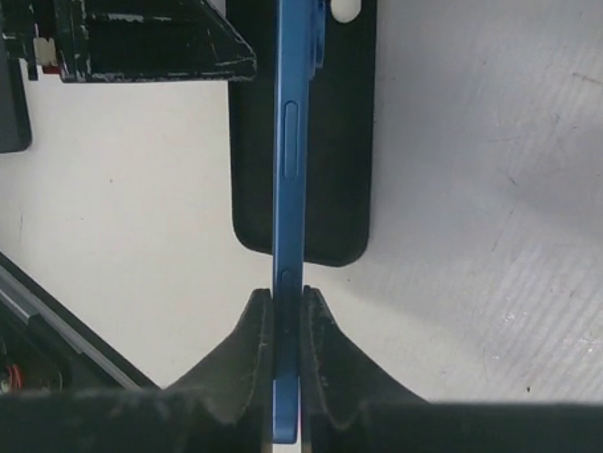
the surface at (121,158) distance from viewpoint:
33.2 cm
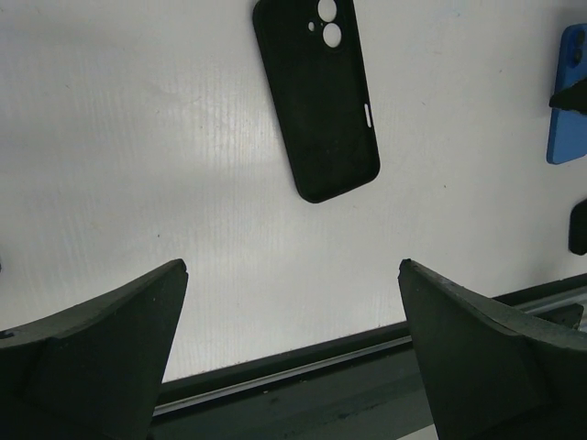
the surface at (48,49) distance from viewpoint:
20.0 cm
